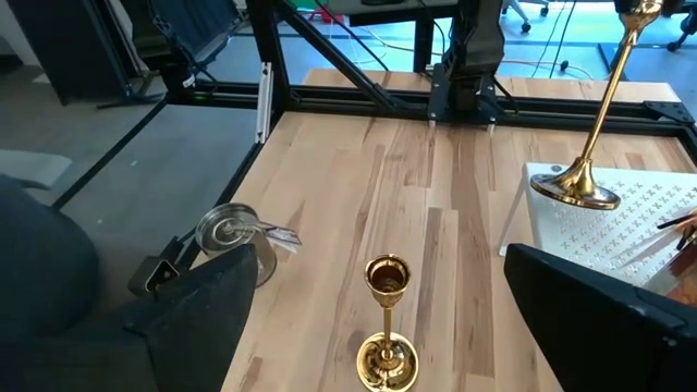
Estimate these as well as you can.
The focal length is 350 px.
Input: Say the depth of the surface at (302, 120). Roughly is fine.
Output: Close to 719 millimeters.
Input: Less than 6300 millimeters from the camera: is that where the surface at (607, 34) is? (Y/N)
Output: Y
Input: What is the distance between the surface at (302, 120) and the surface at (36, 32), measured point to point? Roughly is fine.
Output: About 2579 millimeters.
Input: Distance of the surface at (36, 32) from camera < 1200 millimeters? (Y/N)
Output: N
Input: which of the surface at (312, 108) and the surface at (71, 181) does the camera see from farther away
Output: Farther: the surface at (71, 181)
